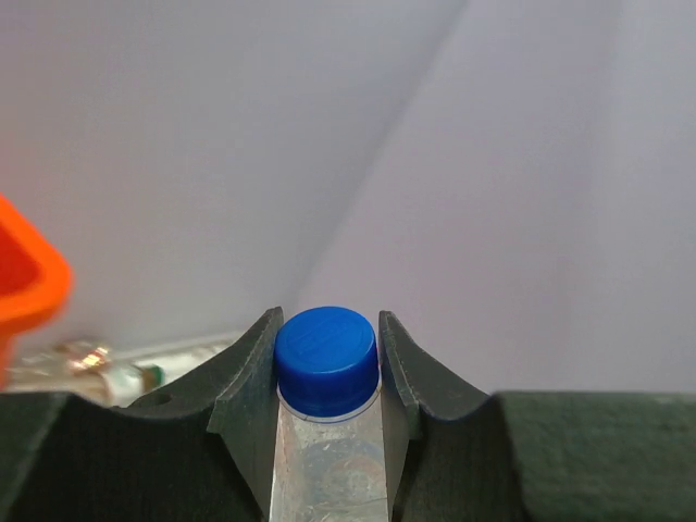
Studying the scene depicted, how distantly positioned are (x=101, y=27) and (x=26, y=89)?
96mm

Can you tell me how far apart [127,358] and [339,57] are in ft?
1.999

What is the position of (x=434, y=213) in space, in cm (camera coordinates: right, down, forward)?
(15.7, -10.0, 81.0)

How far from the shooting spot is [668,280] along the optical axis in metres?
0.596

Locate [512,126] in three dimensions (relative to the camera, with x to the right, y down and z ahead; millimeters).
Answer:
(271, -235, 714)

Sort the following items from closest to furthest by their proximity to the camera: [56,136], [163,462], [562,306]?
1. [163,462]
2. [56,136]
3. [562,306]

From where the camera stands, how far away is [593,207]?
64.8 cm

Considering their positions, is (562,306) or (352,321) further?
(562,306)

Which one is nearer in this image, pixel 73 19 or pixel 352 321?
pixel 352 321

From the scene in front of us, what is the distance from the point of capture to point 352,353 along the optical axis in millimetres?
121

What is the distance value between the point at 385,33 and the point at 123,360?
700mm

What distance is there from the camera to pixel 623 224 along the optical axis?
2.049ft

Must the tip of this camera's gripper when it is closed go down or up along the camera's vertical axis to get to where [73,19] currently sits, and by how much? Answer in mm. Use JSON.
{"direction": "up", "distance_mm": 258}

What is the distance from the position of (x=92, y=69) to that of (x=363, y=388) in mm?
486

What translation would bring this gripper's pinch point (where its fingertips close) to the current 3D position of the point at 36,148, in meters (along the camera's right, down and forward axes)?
(-0.332, -0.146, 0.304)

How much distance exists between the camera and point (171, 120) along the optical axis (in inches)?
21.06

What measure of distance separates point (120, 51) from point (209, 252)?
0.347 meters

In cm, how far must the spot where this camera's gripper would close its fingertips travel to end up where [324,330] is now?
2.2

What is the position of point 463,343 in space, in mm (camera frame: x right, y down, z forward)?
(207, 142, 787)

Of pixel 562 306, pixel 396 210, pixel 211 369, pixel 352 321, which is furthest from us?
pixel 396 210

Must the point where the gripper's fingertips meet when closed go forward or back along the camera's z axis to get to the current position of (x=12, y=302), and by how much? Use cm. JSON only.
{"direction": "forward", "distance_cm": 9.8}

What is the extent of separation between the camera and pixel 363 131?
0.803 metres

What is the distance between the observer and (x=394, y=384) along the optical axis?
87mm

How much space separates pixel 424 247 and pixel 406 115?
25.7 cm

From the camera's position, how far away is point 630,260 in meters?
0.623

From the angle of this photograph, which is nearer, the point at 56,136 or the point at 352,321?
the point at 352,321

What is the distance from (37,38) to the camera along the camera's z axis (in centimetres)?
39.9
